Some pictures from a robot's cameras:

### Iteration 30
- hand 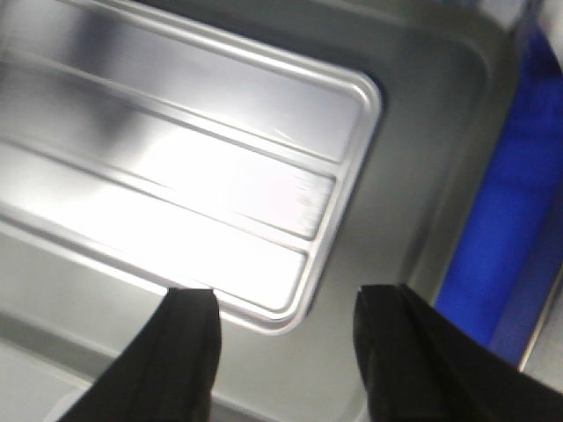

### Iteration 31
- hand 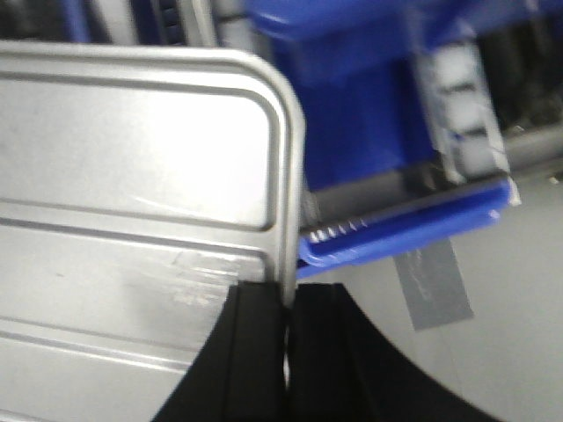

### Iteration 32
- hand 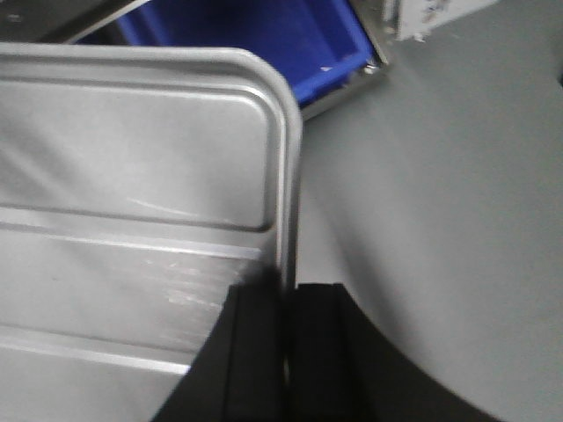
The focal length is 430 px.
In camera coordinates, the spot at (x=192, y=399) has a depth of 0.069 meters.
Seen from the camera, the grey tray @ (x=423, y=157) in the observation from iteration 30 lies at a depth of 0.225 meters.
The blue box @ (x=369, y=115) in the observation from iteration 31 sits 0.720 meters from the camera.
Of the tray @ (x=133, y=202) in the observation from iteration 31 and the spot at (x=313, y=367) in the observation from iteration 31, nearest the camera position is the spot at (x=313, y=367) in the observation from iteration 31.
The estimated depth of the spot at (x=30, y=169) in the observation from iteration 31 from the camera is 0.133 meters.
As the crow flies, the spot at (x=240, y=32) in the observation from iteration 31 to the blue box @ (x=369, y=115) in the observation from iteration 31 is 0.436 meters.
